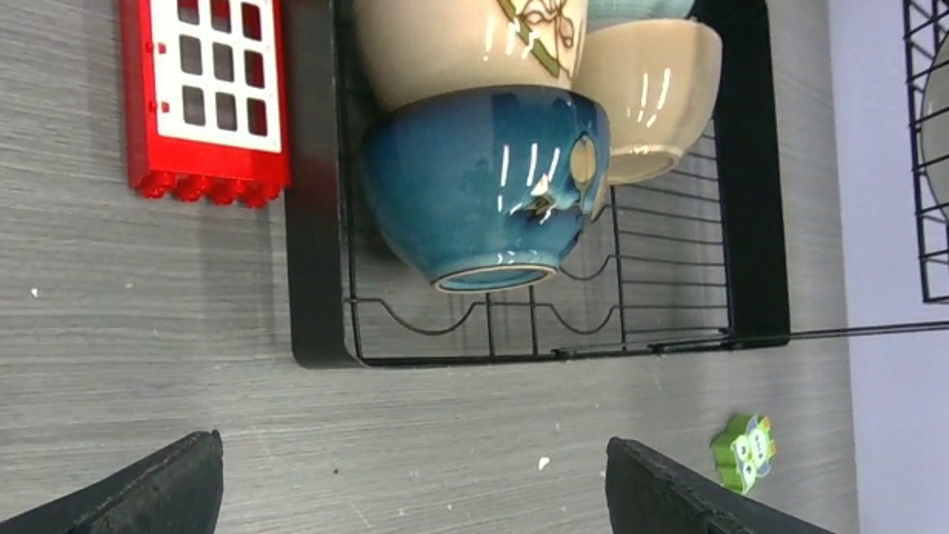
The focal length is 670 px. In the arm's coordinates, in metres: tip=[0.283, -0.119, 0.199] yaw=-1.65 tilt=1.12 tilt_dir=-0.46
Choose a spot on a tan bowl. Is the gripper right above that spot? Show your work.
Tan bowl: at (448, 39)
Where the gripper would land: (164, 443)
Offset right in the image ≈ 0.079 m
Offset up in the image ≈ 0.170 m
Image right, in the arm's axes = (cos(yaw), sin(yaw)) = (cos(-1.65), sin(-1.65)) = (-0.079, -0.997)
Image up, in the arm's axes = (-sin(yaw), cos(yaw)) = (0.997, -0.079)
Move = offset right × image right + offset up × image up = 0.079 × (-0.079, -0.997) + 0.170 × (0.997, -0.079) = (0.163, -0.092) m
Goal = tip + move = (0.283, -0.119) + (0.163, -0.092) = (0.446, -0.211) m
Length of the move = √(0.163² + (-0.092)²) = 0.187 m
Lined up (within 0.02 m)? 0.187 ≥ 0.02, so no
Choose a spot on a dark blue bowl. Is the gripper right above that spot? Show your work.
Dark blue bowl: at (483, 162)
Where the gripper would land: (164, 443)
Offset right in the image ≈ 0.085 m
Offset up in the image ≈ 0.112 m
Image right, in the arm's axes = (cos(yaw), sin(yaw)) = (cos(-1.65), sin(-1.65)) = (-0.079, -0.997)
Image up, in the arm's axes = (-sin(yaw), cos(yaw)) = (0.997, -0.079)
Move = offset right × image right + offset up × image up = 0.085 × (-0.079, -0.997) + 0.112 × (0.997, -0.079) = (0.105, -0.094) m
Goal = tip + move = (0.283, -0.119) + (0.105, -0.094) = (0.388, -0.213) m
Length of the move = √(0.105² + (-0.094)²) = 0.141 m
Lined up (within 0.02 m)? 0.141 ≥ 0.02, so no
